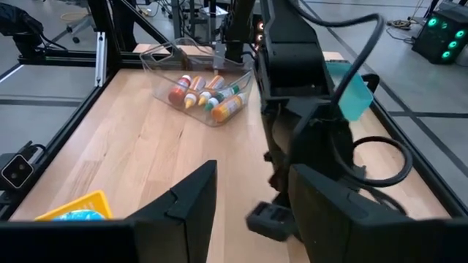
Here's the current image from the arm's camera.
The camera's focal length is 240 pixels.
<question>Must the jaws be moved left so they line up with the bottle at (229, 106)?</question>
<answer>yes</answer>
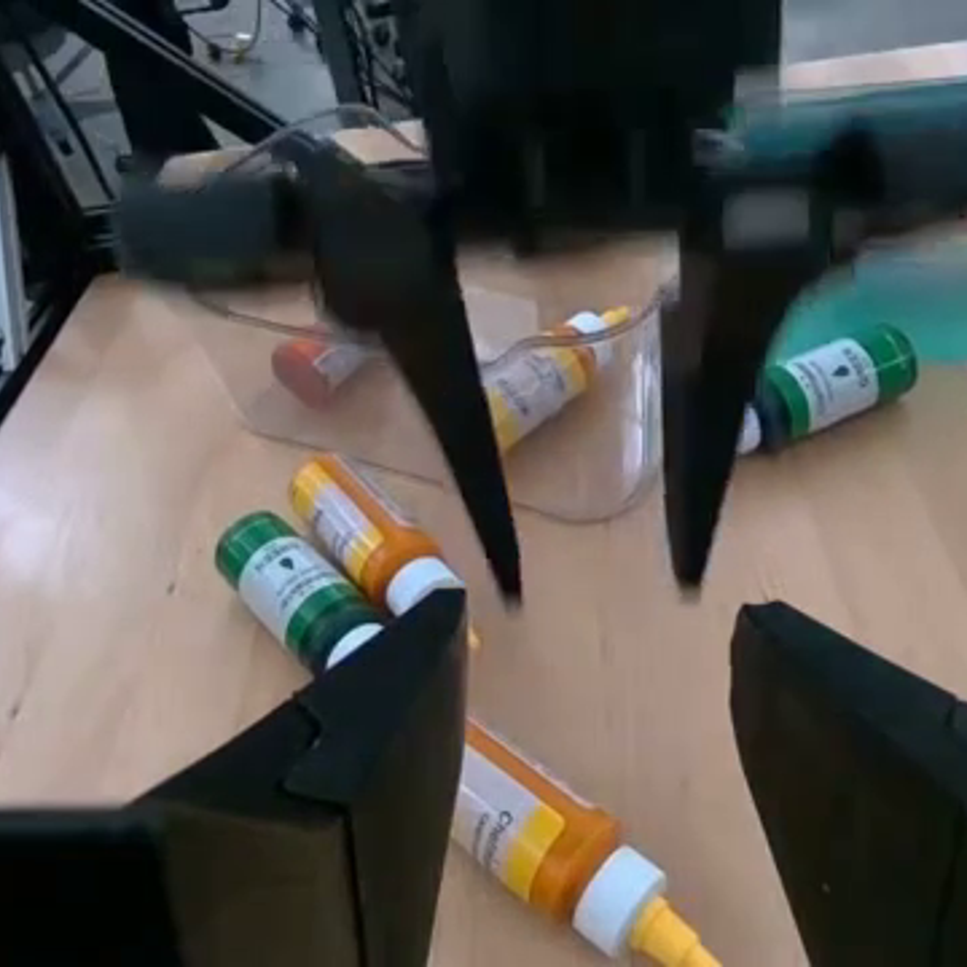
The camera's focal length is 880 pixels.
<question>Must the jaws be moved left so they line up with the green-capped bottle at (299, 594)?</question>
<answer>yes</answer>
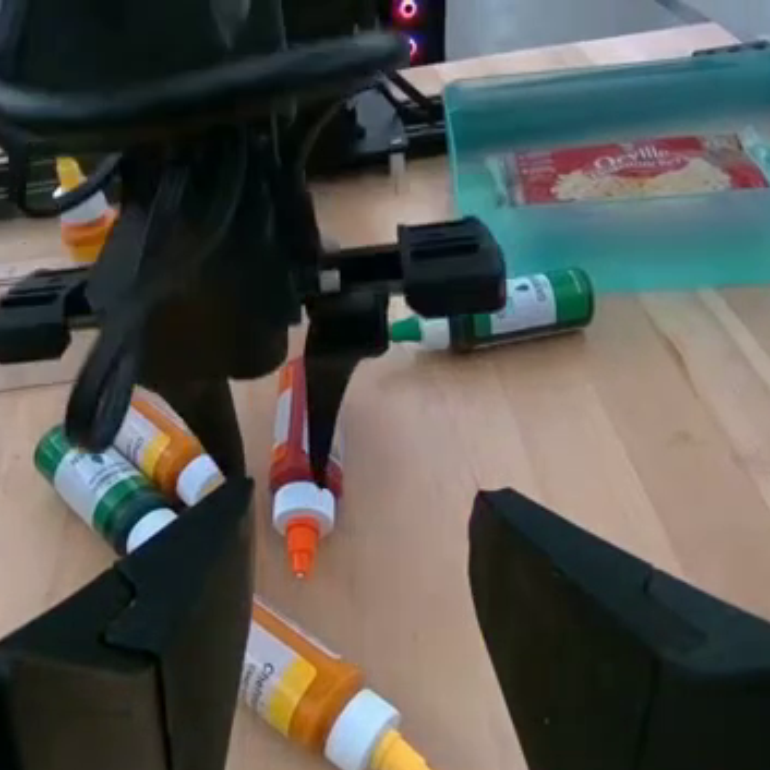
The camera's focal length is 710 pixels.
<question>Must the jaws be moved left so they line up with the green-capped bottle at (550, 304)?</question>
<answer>no</answer>
